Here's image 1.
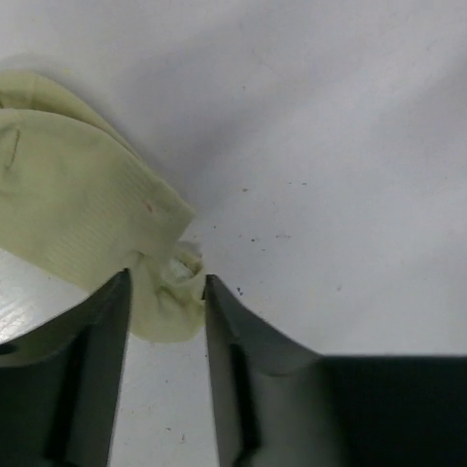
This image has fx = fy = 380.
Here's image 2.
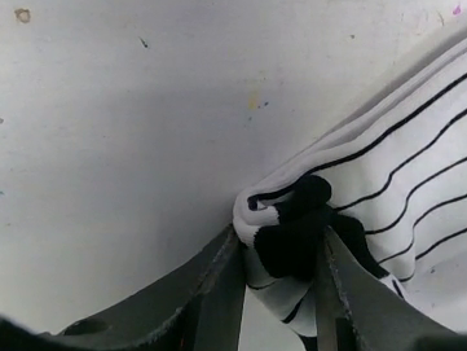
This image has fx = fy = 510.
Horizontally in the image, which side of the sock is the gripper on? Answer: left
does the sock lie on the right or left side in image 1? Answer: left
